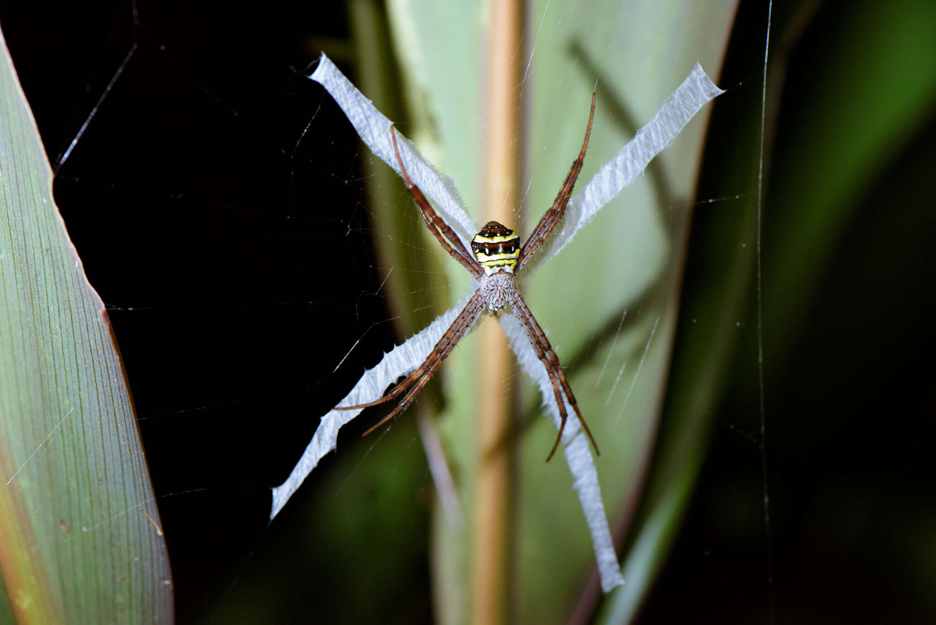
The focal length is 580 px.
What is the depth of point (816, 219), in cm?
7.4
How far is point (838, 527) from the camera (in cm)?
8.1
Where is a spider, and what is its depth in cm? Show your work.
Position in the image: (492, 288)
Opposite edges: (372, 431), (593, 93)
Size in pixels = sqrt((593 - 372)^2 + (431 - 93)^2) = 404 px
Actual size ≈ 4.9 cm
Depth = focal length * actual size / size in pixels = 580 * 4.9 / 404 = 7.0 cm
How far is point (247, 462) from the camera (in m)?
0.054
